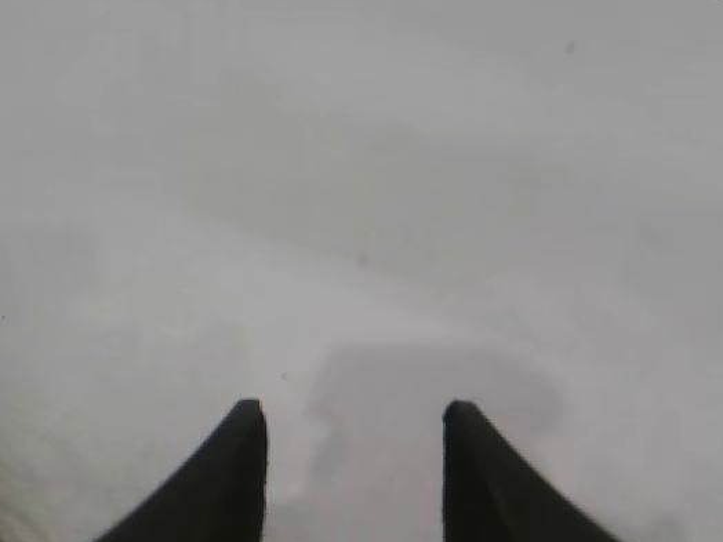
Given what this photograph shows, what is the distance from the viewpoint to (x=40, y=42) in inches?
12.31

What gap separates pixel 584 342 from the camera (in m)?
0.248

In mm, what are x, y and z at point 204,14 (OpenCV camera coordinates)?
(-68, -111, 307)

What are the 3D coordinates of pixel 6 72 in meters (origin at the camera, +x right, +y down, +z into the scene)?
(-0.155, -0.087, 0.310)

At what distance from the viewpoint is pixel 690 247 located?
0.253m

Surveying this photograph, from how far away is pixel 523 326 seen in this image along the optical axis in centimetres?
25.2

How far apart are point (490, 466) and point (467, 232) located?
0.174 m

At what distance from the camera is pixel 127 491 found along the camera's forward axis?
0.822 ft

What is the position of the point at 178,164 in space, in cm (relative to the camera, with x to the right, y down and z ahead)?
(-7.4, -4.3, 28.7)

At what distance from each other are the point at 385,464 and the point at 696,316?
0.118 metres

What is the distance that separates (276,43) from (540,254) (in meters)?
0.141

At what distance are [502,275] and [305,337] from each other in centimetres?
7.6

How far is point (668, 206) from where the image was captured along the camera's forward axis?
0.259m

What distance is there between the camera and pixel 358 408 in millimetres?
250

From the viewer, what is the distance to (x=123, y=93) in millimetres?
300

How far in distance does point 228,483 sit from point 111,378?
0.618 ft

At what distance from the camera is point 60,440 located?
25.8 cm

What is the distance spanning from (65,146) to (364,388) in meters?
0.161
